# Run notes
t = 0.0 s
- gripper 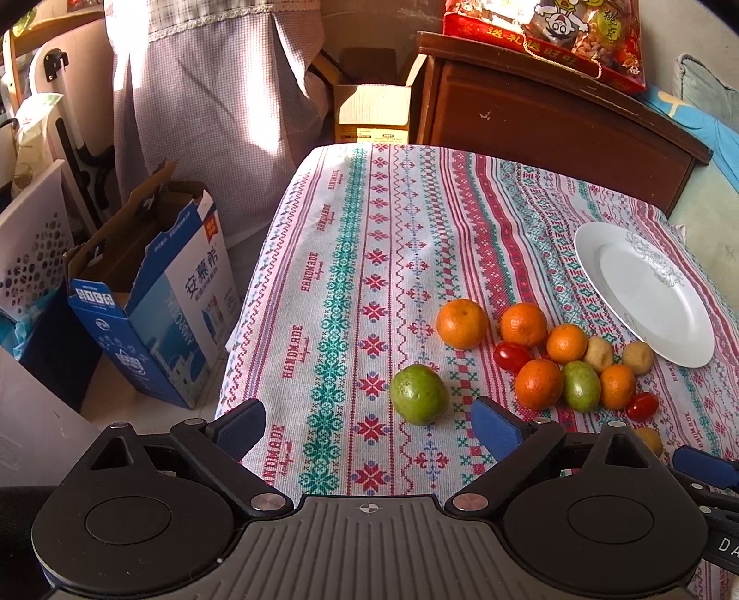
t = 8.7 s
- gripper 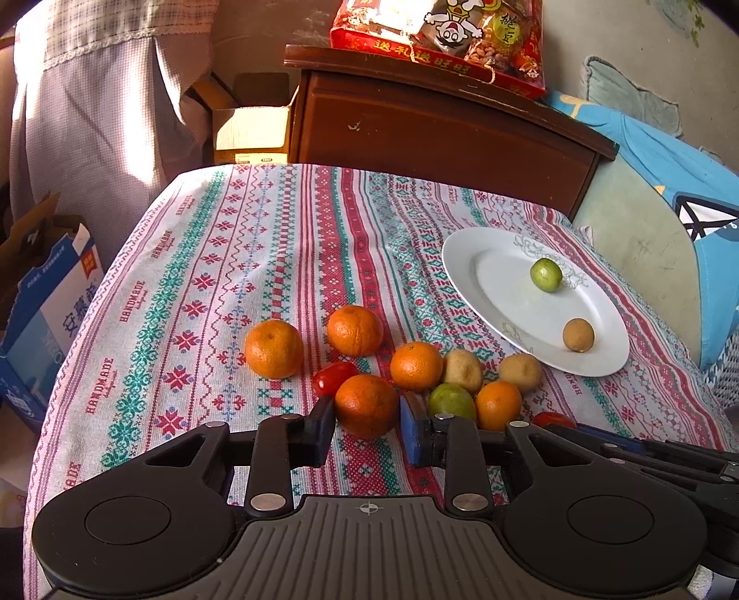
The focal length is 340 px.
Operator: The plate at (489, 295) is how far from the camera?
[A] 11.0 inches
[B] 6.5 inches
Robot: A
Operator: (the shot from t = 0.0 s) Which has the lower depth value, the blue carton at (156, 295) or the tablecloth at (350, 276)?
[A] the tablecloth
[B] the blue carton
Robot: A
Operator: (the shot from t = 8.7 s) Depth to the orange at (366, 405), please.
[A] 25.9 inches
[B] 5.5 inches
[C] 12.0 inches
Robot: B
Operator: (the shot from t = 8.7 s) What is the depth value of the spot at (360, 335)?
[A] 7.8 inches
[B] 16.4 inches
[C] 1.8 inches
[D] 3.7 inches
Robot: A
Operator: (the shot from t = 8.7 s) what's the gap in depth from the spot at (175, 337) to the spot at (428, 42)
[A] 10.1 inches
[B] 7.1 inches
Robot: A
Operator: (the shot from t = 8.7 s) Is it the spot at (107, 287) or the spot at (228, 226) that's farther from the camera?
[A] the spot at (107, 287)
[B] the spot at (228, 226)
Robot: B
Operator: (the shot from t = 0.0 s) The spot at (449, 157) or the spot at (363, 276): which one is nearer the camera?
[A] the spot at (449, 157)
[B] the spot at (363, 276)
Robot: B
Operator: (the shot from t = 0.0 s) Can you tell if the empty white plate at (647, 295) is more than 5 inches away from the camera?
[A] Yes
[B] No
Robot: A
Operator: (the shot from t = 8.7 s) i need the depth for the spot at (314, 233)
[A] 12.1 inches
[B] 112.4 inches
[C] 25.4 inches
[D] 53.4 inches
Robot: A
